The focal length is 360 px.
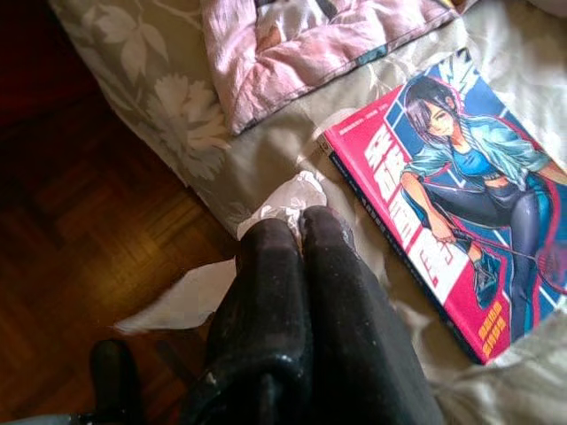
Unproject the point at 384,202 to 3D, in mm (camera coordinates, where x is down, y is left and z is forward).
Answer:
(-6, -81, 282)

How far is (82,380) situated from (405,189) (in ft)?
2.232

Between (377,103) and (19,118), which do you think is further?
(19,118)

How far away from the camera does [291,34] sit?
29.3 centimetres

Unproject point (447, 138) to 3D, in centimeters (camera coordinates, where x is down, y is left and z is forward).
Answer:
(-6.0, -13.9, 29.6)

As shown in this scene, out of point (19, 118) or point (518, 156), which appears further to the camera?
point (19, 118)

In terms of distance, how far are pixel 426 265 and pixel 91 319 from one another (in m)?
0.650

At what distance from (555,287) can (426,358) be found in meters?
0.115

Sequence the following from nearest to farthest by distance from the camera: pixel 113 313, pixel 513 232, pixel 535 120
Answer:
pixel 513 232, pixel 535 120, pixel 113 313

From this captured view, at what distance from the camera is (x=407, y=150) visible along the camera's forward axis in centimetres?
29.2

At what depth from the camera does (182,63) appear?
1.037 ft

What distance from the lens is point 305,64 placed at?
0.287m

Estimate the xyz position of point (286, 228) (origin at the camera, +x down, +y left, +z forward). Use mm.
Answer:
(4, -1, 82)

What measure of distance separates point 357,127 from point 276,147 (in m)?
0.069

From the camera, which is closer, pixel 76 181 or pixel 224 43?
pixel 224 43

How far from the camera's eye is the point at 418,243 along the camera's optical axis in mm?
277

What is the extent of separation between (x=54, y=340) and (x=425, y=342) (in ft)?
2.236

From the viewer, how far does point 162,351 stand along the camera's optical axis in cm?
68.1

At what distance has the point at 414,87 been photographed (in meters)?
0.302

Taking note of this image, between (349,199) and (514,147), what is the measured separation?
0.489 feet

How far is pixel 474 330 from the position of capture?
0.267 metres

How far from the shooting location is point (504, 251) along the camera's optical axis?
0.281 meters

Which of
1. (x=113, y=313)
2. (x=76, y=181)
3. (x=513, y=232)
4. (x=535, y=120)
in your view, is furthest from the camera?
(x=76, y=181)
